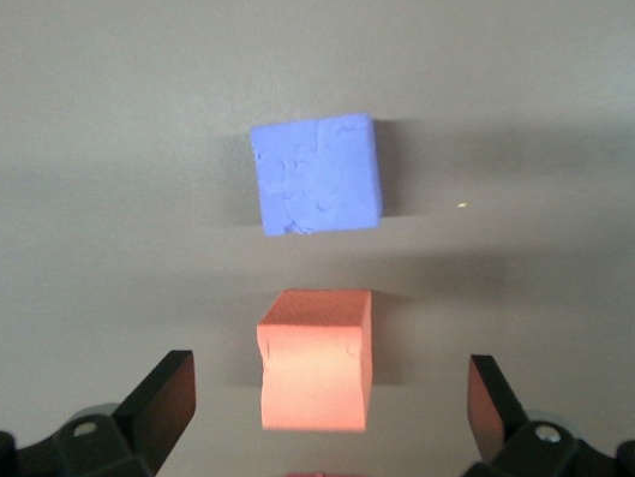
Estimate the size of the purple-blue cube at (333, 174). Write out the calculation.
Actual span ≈ 6.3 cm
Endpoints: (257, 183), (378, 169)
Span in pixels = √((378 - 257)² + (183 - 169)²) = 122 px
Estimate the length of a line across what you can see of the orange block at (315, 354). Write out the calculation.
Actual span ≈ 8.3 cm
Endpoints: (315, 290), (315, 430)
Span in pixels = 430 - 290 = 140 px
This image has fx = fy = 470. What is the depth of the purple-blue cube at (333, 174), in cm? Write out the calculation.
Depth = focal length × actual span / span in pixels = 470 × 6.3 / 122 = 24.3 cm
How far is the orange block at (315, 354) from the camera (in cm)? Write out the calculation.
Depth = focal length × actual span / span in pixels = 470 × 8.3 / 140 = 27.9 cm
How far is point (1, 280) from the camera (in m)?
0.325
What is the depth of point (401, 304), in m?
0.305
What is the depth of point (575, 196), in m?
0.285
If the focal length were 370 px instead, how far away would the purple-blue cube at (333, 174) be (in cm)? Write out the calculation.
Depth = focal length × actual span / span in pixels = 370 × 6.3 / 122 = 19.1 cm
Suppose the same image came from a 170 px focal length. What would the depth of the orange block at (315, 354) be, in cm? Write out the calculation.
Depth = focal length × actual span / span in pixels = 170 × 8.3 / 140 = 10.1 cm
